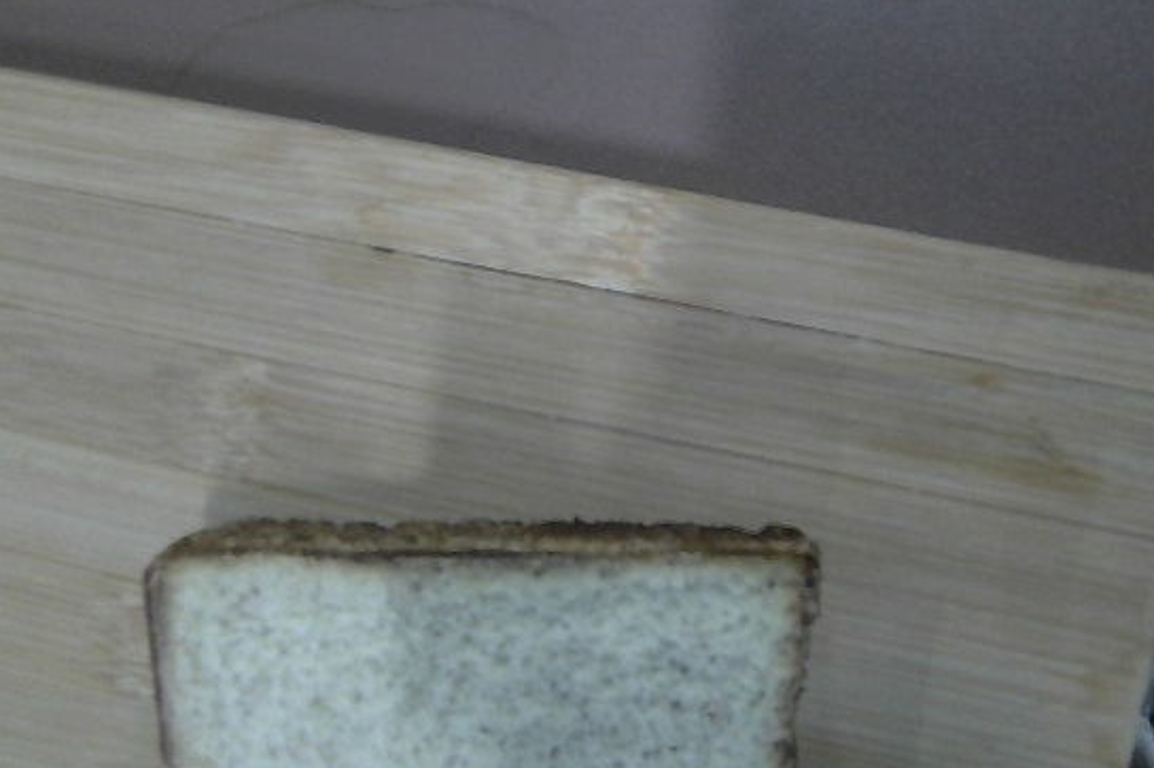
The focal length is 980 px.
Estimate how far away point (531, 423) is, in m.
0.166
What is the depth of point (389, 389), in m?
0.168
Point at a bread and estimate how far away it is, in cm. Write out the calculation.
Position in the image: (429, 673)
Edges: (155, 671), (802, 671)
Apparent size = 802 - 155 = 647 px
Real size: about 9.9 cm
Depth = focal length * real size / apparent size = 980 * 9.9 / 647 = 15.0 cm
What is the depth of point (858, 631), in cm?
16.1
